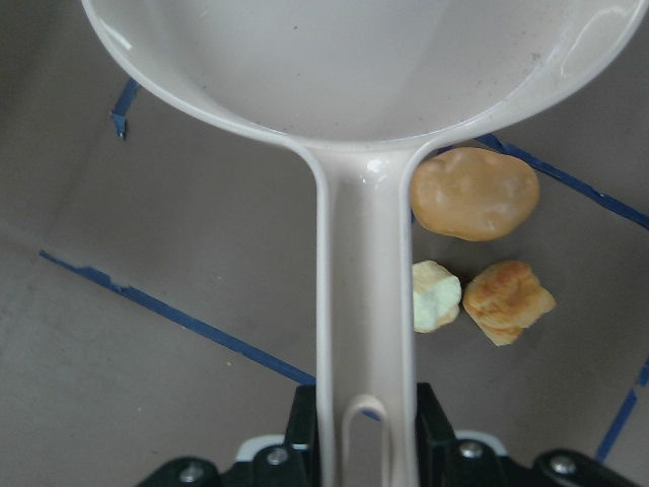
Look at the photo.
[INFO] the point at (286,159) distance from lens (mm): 374
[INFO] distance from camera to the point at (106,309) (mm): 376
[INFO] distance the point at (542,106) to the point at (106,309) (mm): 344
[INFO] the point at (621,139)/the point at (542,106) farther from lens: point at (621,139)
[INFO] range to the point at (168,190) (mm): 373
